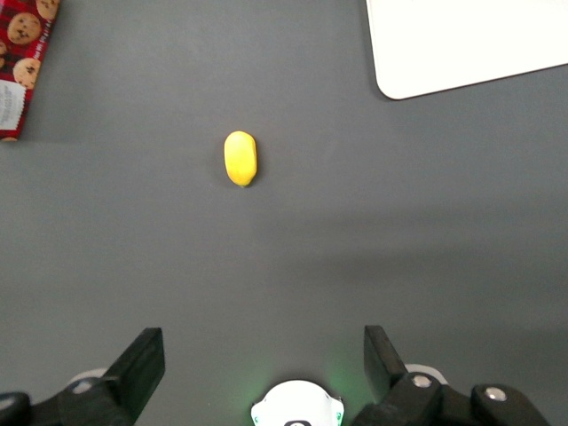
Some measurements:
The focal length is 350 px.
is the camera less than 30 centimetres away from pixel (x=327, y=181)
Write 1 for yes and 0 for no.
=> 0
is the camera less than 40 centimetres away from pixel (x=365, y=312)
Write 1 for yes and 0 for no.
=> 0
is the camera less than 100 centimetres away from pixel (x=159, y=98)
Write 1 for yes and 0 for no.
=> 1
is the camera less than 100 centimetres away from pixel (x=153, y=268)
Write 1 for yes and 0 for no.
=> 1
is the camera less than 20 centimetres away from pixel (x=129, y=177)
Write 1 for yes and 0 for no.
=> 0
